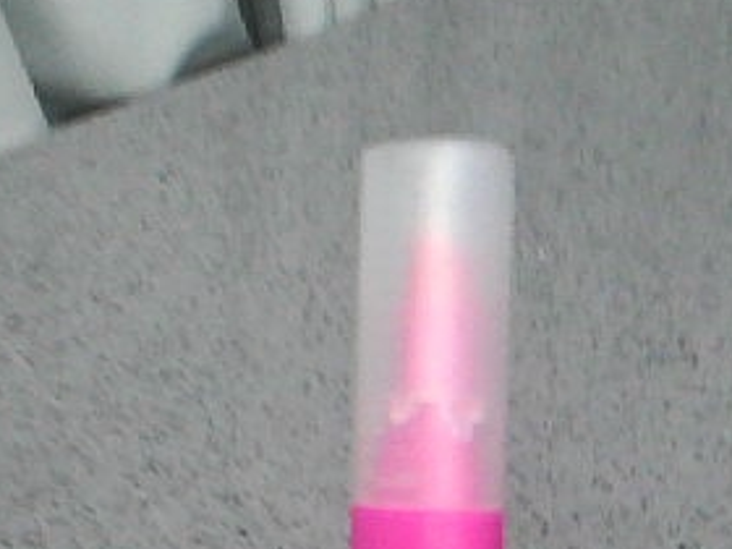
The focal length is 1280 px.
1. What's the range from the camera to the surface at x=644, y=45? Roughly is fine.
52 centimetres
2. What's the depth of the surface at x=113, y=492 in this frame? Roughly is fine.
35 centimetres
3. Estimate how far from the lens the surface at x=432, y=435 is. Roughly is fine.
11 centimetres
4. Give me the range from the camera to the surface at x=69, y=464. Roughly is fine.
36 centimetres
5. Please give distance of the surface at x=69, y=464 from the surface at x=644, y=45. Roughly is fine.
29 centimetres
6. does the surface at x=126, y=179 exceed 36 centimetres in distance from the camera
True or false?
true
